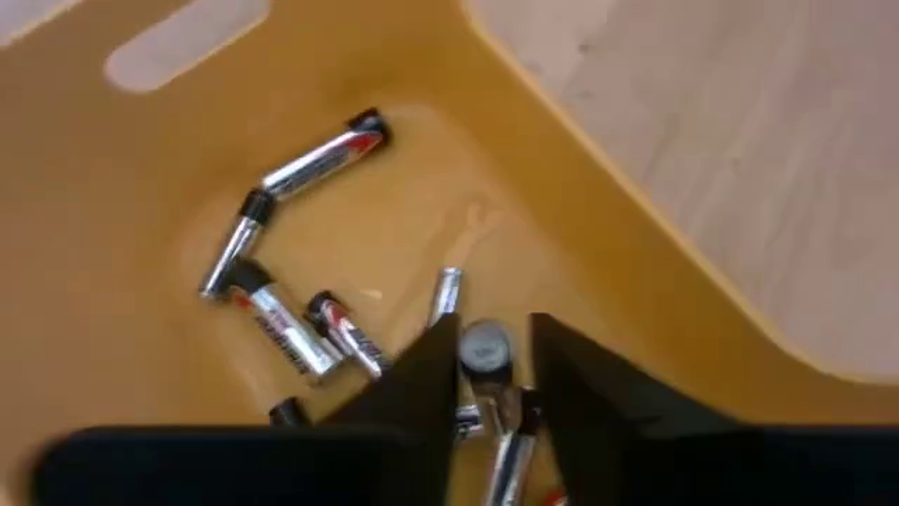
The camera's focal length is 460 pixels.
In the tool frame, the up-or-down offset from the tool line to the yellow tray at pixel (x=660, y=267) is 0.6 centimetres up.
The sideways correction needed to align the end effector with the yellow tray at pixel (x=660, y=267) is 5.2 centimetres to the right.
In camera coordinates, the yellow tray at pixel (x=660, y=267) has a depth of 13.7 centimetres.
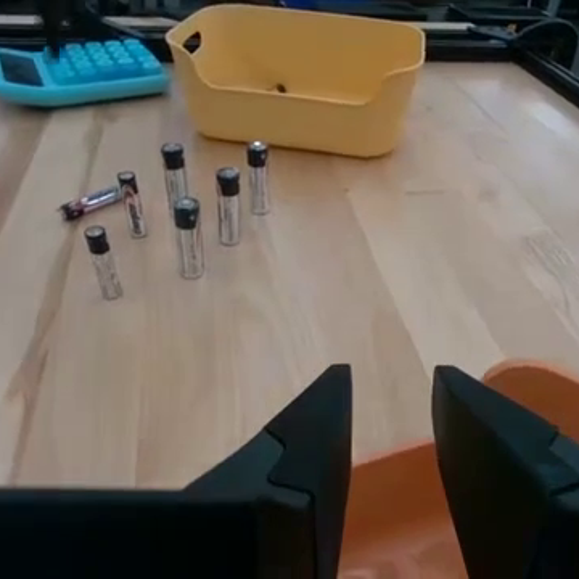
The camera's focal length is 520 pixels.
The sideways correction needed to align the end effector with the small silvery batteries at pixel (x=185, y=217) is 9.7 centimetres to the left.
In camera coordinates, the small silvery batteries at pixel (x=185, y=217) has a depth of 27.7 centimetres.
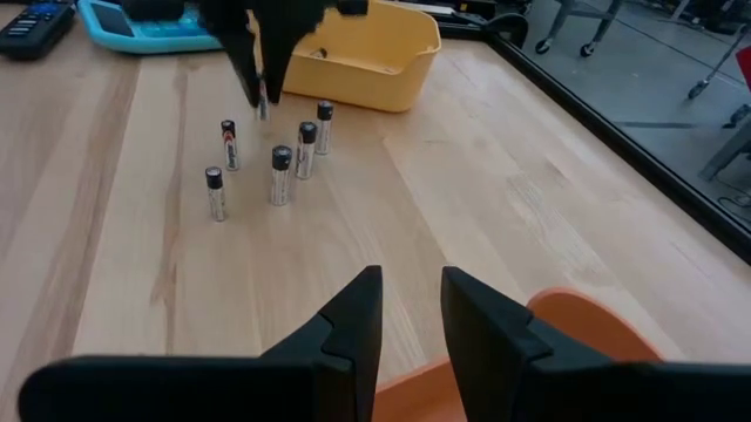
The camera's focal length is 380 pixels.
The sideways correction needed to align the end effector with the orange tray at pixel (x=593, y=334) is 9.1 centimetres to the right.
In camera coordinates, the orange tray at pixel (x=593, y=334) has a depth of 18.0 centimetres.
